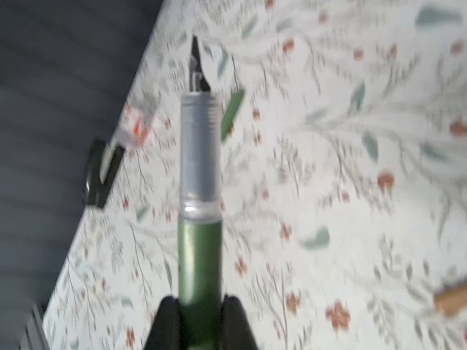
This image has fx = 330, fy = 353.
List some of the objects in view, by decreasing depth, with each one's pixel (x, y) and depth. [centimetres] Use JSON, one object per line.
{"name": "clear pink plastic object", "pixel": [136, 118], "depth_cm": 54.2}
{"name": "green plastic piece", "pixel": [234, 103], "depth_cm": 39.2}

